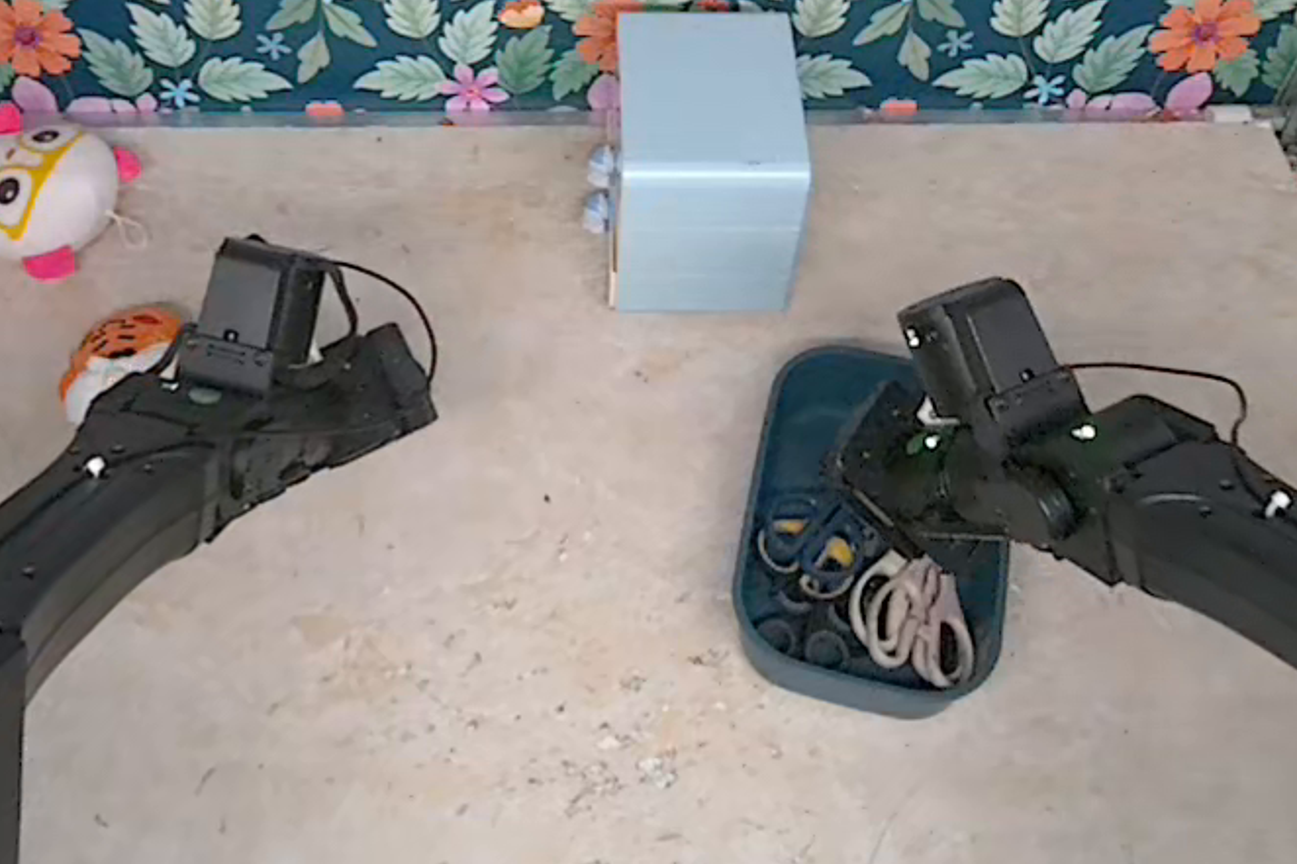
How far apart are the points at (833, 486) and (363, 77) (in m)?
0.60
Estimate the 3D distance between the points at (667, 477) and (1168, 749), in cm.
35.8
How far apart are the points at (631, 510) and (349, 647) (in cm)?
21.3
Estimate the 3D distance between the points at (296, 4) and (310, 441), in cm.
50.0
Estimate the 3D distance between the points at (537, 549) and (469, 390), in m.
0.14
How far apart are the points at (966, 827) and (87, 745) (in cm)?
54.1
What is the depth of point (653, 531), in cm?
98.8
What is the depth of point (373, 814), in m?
0.87
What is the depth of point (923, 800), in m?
0.87
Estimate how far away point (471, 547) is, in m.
0.98
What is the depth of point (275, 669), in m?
0.93
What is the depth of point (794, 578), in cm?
91.8
